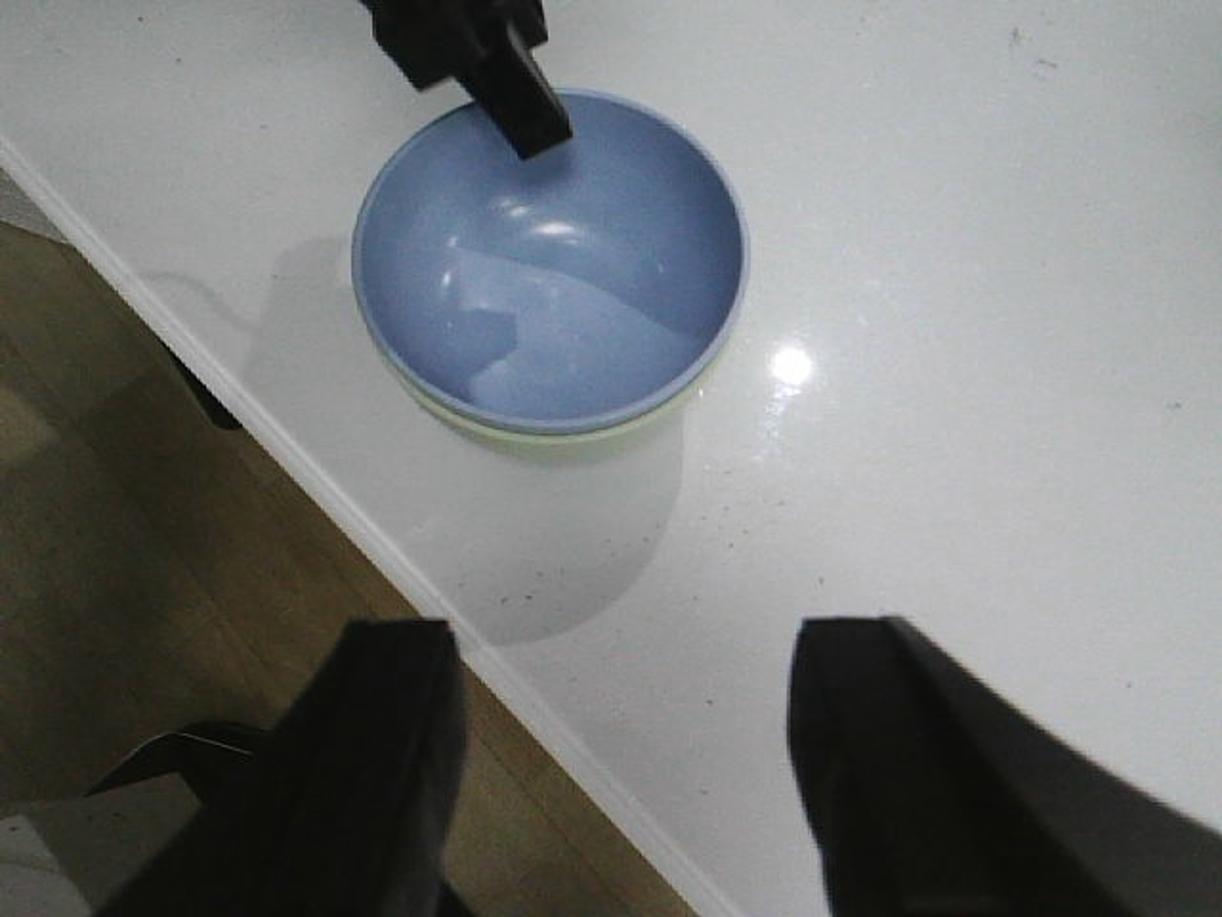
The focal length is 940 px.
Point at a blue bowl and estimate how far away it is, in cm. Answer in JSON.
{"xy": [548, 295], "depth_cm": 37.5}
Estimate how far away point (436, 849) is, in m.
0.094
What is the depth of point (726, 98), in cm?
45.5
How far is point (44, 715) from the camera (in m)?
1.129
